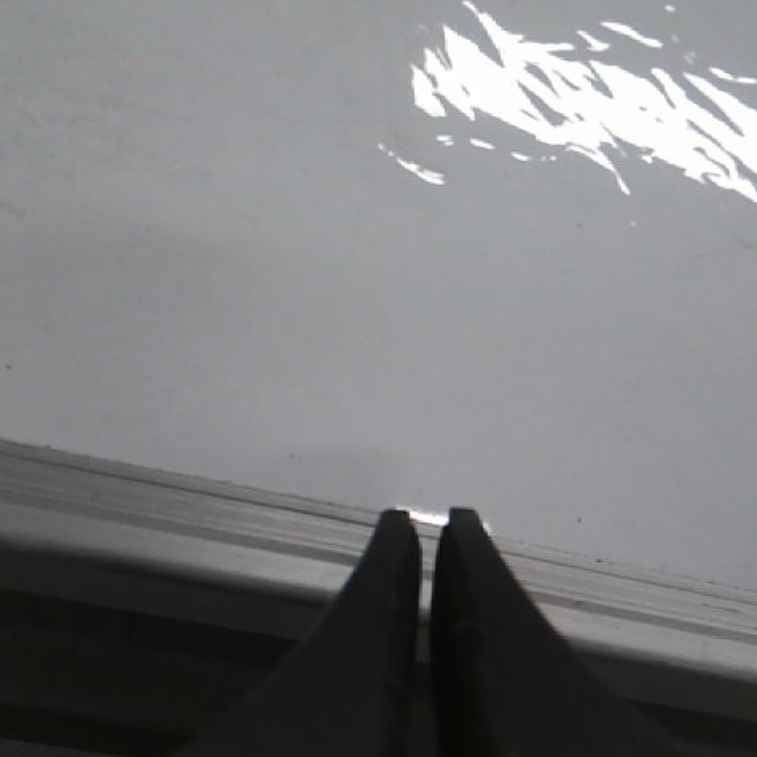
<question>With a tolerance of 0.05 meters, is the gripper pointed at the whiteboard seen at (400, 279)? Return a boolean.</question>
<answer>true</answer>
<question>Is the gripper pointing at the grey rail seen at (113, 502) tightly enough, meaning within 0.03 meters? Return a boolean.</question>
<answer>false</answer>
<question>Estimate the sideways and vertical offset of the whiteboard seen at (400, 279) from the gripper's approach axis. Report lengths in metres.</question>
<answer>left by 0.006 meters, up by 0.022 meters</answer>
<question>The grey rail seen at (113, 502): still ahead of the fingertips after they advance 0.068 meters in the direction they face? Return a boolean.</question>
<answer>false</answer>
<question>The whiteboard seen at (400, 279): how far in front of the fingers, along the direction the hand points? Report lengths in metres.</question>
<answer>approximately 0.077 meters</answer>
